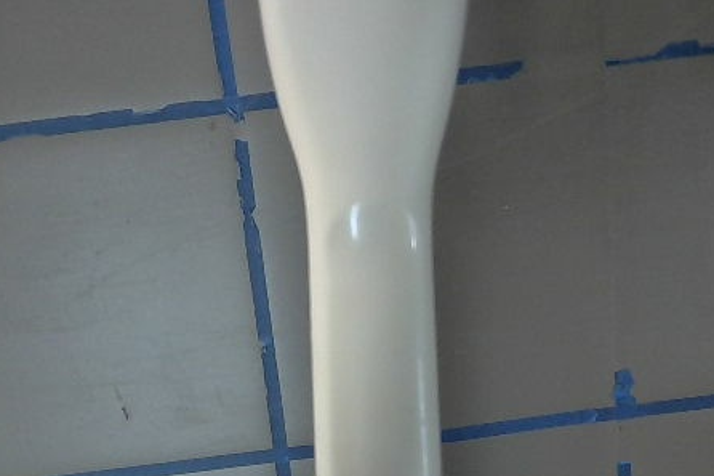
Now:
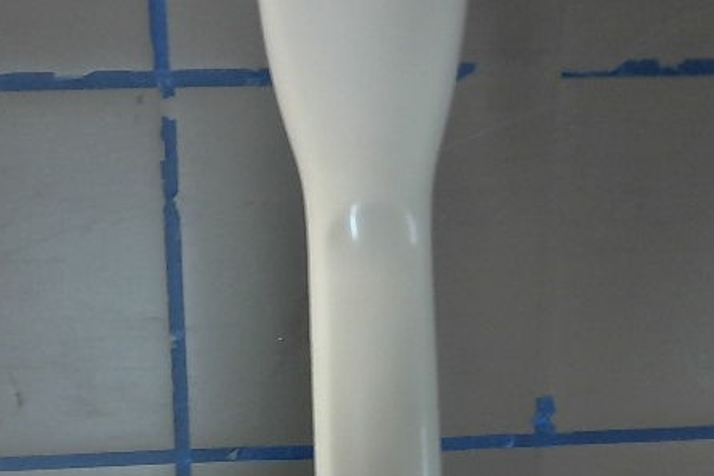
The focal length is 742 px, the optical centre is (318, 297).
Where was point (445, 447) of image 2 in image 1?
[535, 427]
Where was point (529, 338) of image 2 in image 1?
[603, 319]
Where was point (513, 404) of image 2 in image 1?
[594, 381]
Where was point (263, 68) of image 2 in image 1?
hidden
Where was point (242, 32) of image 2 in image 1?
hidden
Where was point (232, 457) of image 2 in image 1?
hidden
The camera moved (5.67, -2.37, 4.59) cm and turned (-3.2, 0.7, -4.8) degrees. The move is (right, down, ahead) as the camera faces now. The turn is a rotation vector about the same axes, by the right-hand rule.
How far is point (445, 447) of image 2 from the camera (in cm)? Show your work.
Match in image 1: (535, 427)
Lens distortion: small
Corrected for the turn = (535, 427) rotated by (3.2, -0.7, 4.8) degrees = (514, 401)
Shift in x = 514 - 445 = 69 px
Pixels from centre = 514 - 318 = 196 px
Depth = (focal length * move right - pixels from centre * move ahead) / shift = (742 * 5.67 - 196 * 4.59) / 69 = (4207.14 - 899.64) / 69 = 3307.5 / 69 = 47.9 cm
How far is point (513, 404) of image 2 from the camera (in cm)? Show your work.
Match in image 1: (594, 381)
Lens distortion: small
Corrected for the turn = (594, 381) rotated by (3.2, -0.7, 4.8) degrees = (576, 361)
Shift in x = 576 - 513 = 63 px
Pixels from centre = 576 - 318 = 258 px
Depth = (focal length * move right - pixels from centre * move ahead) / shift = (742 * 5.67 - 258 * 4.59) / 63 = (4207.14 - 1184.22) / 63 = 3022.92 / 63 = 48.0 cm
